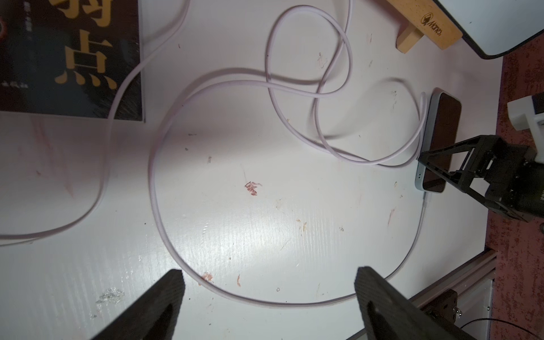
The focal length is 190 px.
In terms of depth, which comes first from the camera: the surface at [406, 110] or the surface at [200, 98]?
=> The surface at [200, 98]
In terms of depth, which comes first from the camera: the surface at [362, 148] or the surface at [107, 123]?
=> The surface at [107, 123]
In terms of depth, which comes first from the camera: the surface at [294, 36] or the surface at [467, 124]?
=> The surface at [294, 36]
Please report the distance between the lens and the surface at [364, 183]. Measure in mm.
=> 261 mm
